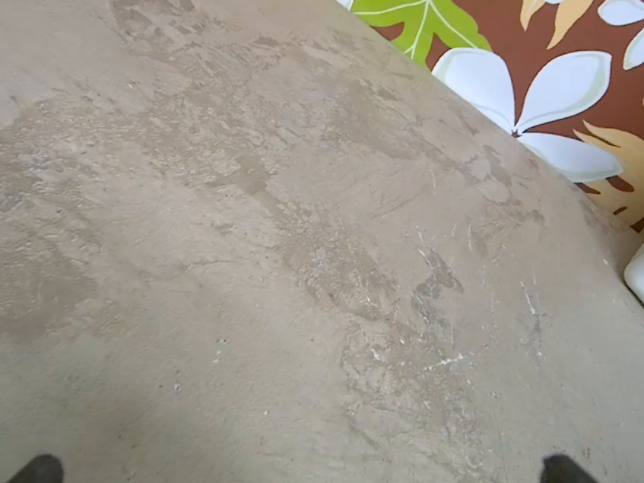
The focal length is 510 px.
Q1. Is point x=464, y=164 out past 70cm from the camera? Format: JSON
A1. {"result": false}

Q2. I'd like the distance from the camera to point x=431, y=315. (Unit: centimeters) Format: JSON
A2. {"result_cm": 31.8}

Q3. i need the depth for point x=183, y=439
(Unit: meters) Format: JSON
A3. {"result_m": 0.203}

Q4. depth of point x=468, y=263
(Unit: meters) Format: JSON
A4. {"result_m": 0.369}

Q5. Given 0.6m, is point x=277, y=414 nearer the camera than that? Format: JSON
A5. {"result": true}

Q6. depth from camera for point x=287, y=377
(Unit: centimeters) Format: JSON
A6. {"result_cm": 24.2}

